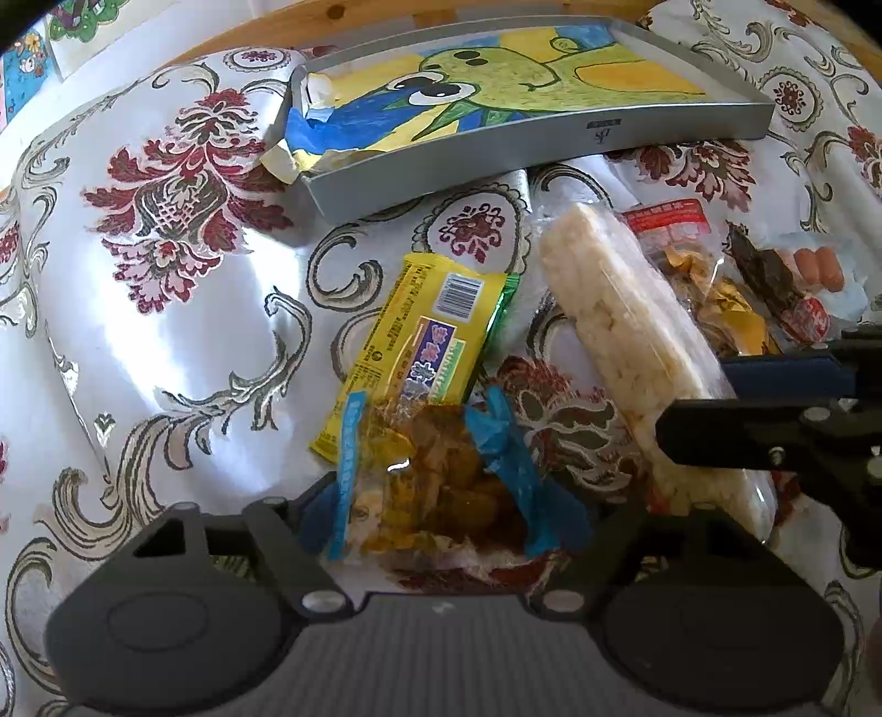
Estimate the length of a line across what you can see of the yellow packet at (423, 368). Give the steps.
Physical span ≈ 4.9 cm
Opposite edges: (367, 339), (467, 390)
Span in pixels = sqrt((467 - 367)^2 + (390 - 339)^2) = 112 px
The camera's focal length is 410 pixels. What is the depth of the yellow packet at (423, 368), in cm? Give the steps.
Distance from the camera = focal length * physical span / span in pixels = 410 * 4.9 / 112 = 17.9 cm
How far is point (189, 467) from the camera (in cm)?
12.7
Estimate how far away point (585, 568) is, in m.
0.067
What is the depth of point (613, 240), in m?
0.111
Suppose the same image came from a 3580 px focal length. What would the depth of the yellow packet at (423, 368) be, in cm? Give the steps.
Distance from the camera = focal length * physical span / span in pixels = 3580 * 4.9 / 112 = 156.6 cm
